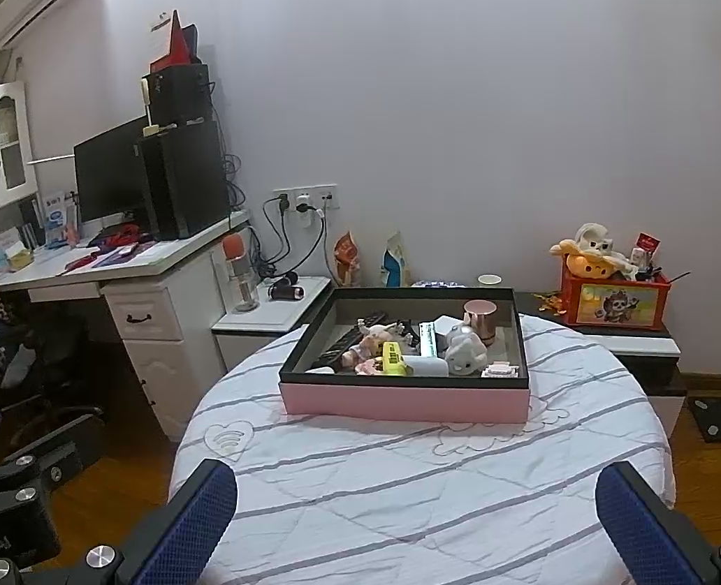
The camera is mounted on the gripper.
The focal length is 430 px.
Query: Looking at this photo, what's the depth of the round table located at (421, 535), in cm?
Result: 32.0 centimetres
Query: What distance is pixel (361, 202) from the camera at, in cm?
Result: 148.4 centimetres
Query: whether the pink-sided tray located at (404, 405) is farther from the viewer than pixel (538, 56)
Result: No
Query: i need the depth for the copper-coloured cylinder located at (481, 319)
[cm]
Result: 56.2 centimetres
